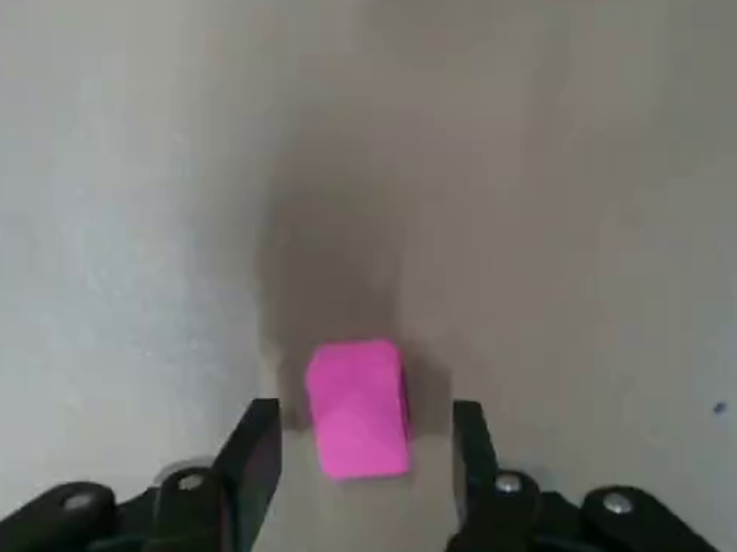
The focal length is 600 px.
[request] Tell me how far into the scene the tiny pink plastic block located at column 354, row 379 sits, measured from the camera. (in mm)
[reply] 150 mm
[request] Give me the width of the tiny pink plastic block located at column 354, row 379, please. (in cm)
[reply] 2.4 cm
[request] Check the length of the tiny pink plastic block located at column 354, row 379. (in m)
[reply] 0.034 m
